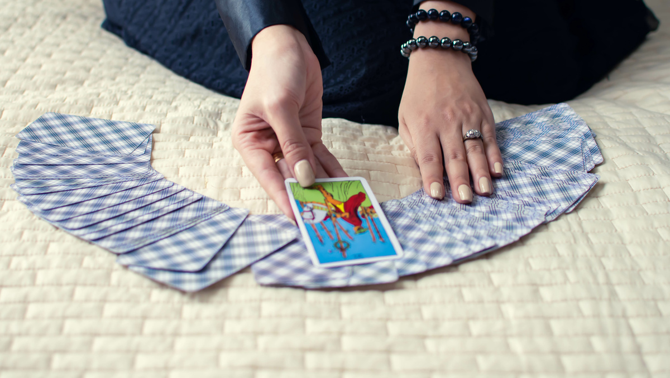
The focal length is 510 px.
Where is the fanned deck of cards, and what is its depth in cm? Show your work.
Pixel: (325, 212)
Edges: (20, 200), (590, 188)
Size in the image = √((590 - 20)² + (200 - 188)²) = 570 px
Physical size ≈ 46.9 cm
Distance from the camera = focal length · physical size / size in the image = 510 · 46.9 / 570 = 42.0 cm
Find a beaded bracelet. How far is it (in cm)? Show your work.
Pixel: (439, 44)
Edges: (400, 46), (476, 48)
Size in the image = √((476 - 400)² + (48 - 46)²) = 76 px
Physical size ≈ 8.1 cm
Distance from the camera = focal length · physical size / size in the image = 510 · 8.1 / 76 = 54.4 cm
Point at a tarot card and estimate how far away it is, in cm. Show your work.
Pixel: (341, 223)
Edges: (285, 183), (398, 257)
Size in the image = √((398 - 285)² + (257 - 183)²) = 135 px
Physical size ≈ 10.9 cm
Distance from the camera = focal length · physical size / size in the image = 510 · 10.9 / 135 = 41.2 cm
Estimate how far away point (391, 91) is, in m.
0.586
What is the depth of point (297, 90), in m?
0.445
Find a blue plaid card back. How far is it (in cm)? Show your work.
Pixel: (230, 253)
Edges: (155, 280), (293, 225)
Size in the image = √((293 - 155)² + (280 - 225)²) = 149 px
Physical size ≈ 11.2 cm
Distance from the camera = focal length · physical size / size in the image = 510 · 11.2 / 149 = 38.3 cm
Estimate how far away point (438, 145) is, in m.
0.486
